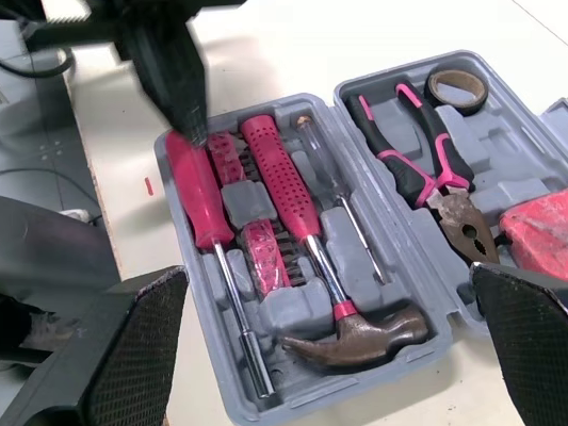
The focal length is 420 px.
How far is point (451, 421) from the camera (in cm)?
20.7
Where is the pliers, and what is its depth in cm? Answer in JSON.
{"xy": [443, 193], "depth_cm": 26.1}
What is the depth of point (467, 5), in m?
0.369
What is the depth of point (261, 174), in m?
0.273
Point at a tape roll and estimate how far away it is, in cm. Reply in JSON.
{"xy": [461, 89], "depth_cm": 30.5}
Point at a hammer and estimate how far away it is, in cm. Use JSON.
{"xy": [362, 344], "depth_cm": 21.0}
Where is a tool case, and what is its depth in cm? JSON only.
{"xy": [521, 153], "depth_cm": 27.3}
